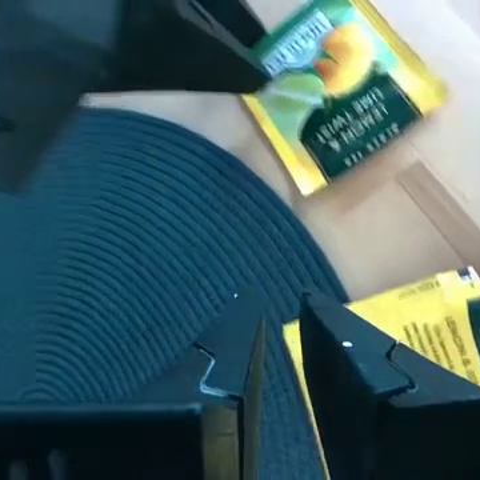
Query: the move, not forward, that aims the claw at the packet at (351, 91) in m? No need to be exact. Return JSON. Positive means right and down.
Result: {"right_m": 0.03, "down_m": -0.05}
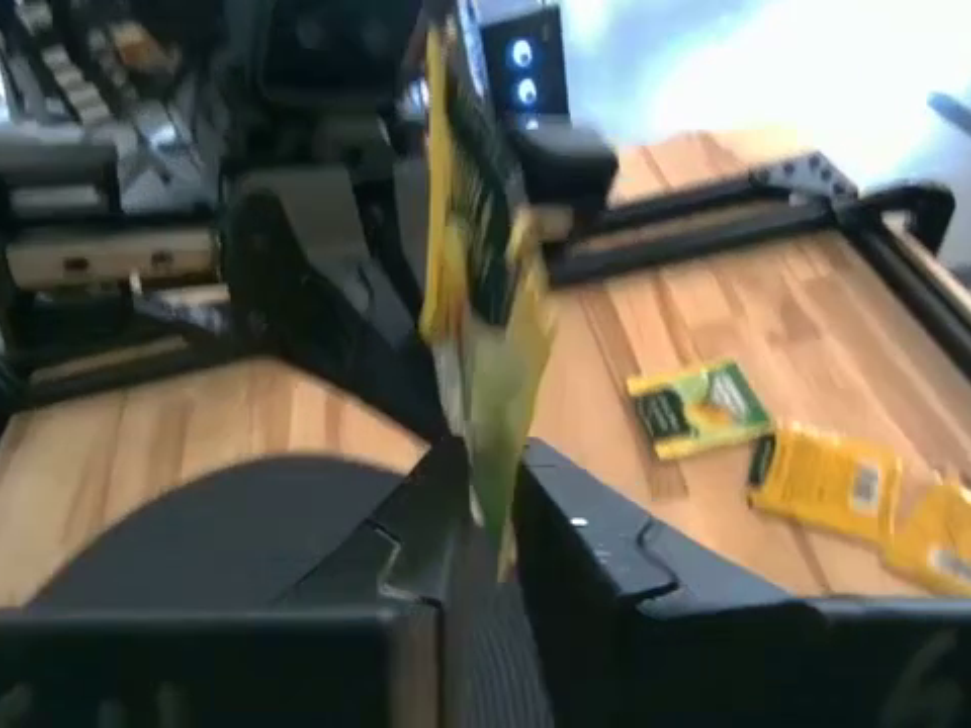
Query: the move, not forward, that aims the claw at the barcode at (951, 565) in m? No need to be exact. Return JSON. Use signs: + is right and down.
Result: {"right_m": 0.25, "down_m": 0.16}
